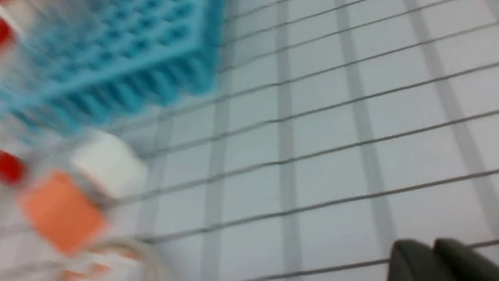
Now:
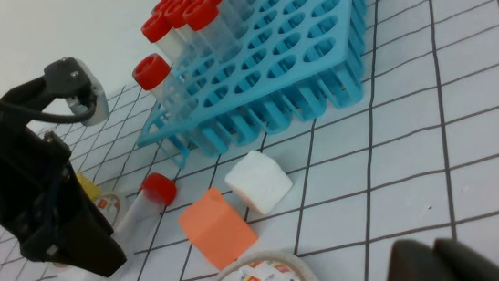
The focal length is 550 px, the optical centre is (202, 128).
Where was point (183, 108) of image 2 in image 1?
[31, 80]
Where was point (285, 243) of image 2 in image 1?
[135, 229]
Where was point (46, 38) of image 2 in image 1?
out of view
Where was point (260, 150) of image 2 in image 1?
[111, 131]
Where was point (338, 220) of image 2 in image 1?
[186, 206]
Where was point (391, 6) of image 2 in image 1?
[248, 3]
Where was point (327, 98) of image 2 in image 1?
[180, 84]
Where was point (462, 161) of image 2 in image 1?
[299, 155]
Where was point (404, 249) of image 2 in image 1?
on the gripper
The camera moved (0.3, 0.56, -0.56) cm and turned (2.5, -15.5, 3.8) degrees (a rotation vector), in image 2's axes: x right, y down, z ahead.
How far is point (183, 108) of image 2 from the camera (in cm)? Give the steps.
In image 1: (31, 80)
Lens distortion: small
Corrected for the turn = (31, 80) rotated by (-2.5, 15.5, -3.8) degrees = (183, 112)
Disparity in y = 112 - 108 = 4 px, too small to triangulate
Depth ≈ 47.7 cm
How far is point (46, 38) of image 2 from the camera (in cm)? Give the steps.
In image 1: out of view, so can't triangulate
Depth ≈ 81.8 cm
